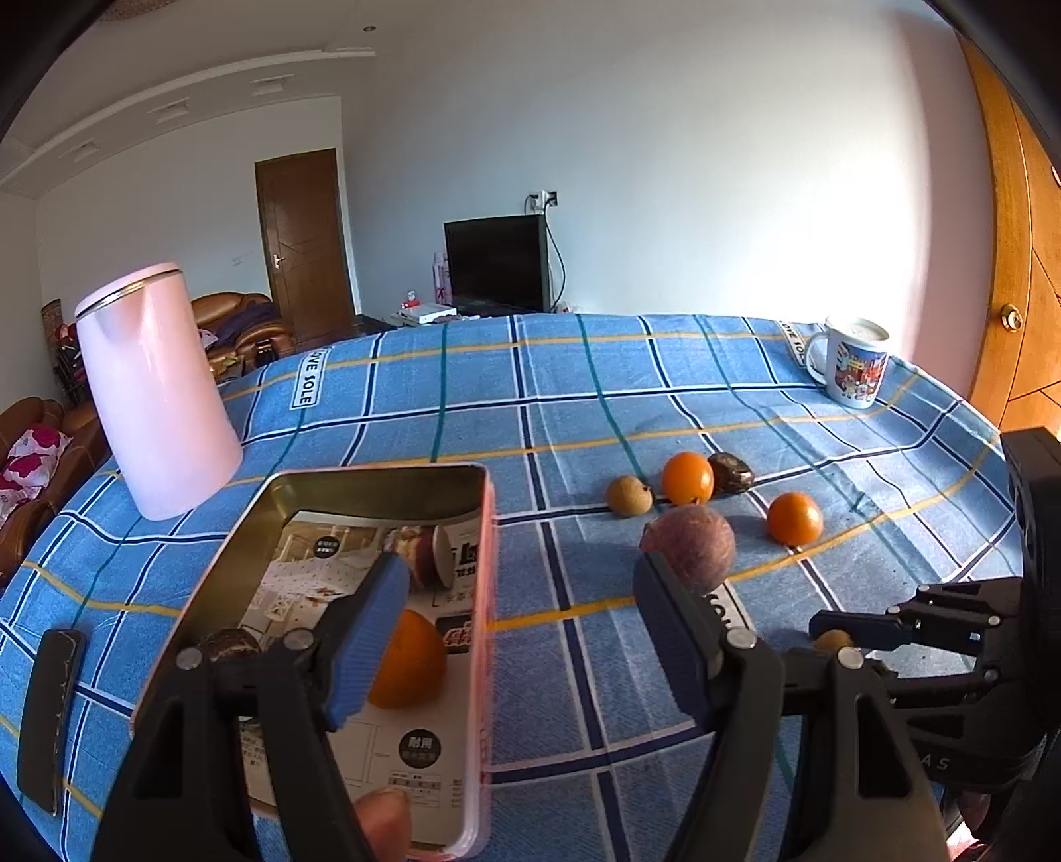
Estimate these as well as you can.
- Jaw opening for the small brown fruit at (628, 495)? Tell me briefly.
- 3.0cm or so.
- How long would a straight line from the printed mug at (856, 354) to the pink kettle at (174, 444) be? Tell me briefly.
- Roughly 70.0cm in a straight line.
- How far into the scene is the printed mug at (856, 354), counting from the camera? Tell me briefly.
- It's 33.7cm away.
